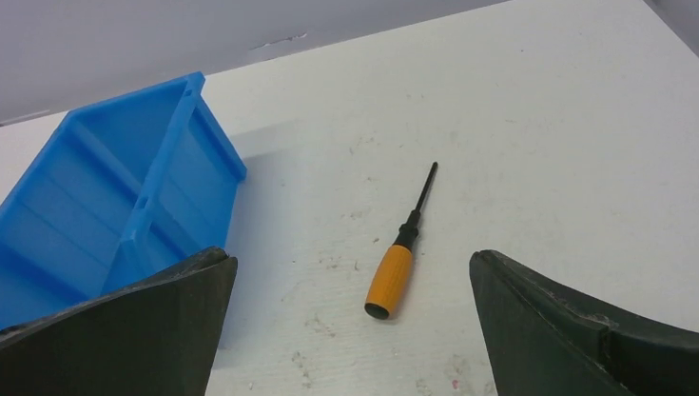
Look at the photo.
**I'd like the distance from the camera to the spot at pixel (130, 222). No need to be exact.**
0.27 metres

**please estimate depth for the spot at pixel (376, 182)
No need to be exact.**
0.39 metres

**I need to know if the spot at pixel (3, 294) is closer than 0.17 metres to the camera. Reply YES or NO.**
NO

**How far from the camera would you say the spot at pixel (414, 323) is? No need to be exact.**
0.28 metres

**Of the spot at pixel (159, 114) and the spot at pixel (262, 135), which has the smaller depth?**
the spot at pixel (159, 114)

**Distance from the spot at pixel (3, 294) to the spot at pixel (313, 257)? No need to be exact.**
0.24 metres

